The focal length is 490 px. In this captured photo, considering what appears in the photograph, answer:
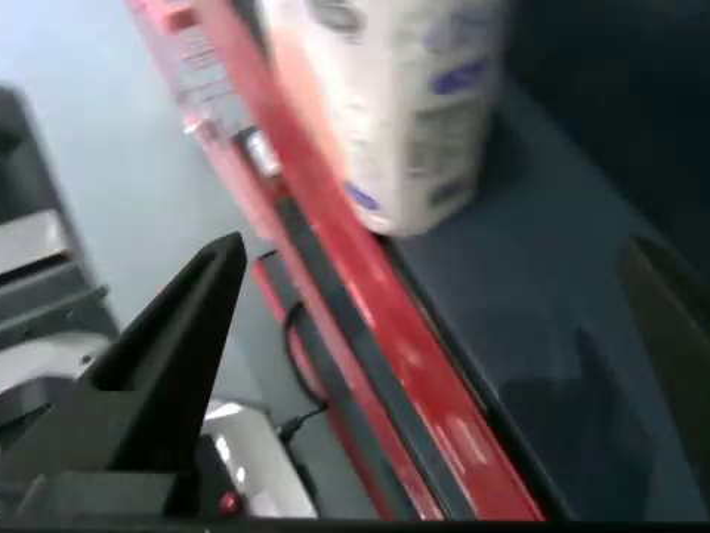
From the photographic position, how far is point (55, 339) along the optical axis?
0.41m

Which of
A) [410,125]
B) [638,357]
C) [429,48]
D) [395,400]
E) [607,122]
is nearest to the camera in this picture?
[429,48]

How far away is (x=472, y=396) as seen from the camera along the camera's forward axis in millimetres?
234

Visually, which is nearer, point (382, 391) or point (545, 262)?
point (545, 262)

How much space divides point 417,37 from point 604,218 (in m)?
0.17

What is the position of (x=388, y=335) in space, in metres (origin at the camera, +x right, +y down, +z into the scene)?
(0.019, 0.037, 0.266)

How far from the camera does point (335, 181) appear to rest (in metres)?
0.30

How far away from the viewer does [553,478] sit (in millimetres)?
213

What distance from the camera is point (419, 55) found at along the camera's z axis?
17.2 cm

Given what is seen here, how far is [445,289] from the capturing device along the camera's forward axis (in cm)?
25.9

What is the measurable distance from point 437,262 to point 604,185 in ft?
0.39

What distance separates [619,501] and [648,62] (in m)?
0.29

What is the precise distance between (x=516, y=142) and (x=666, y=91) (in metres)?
0.12

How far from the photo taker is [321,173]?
1.010 feet

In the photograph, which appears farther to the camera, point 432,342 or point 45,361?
point 45,361

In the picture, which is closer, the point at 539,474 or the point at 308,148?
the point at 539,474

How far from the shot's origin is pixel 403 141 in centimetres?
20.8

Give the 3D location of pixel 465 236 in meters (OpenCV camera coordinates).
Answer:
(0.063, -0.017, 0.275)

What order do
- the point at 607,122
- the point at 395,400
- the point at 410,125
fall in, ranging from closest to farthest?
1. the point at 410,125
2. the point at 607,122
3. the point at 395,400

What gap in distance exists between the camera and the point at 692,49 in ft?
1.10

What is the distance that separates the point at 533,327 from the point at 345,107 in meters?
0.14

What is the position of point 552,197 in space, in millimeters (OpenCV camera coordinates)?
(119, -41, 286)

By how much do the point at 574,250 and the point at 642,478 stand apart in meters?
0.12
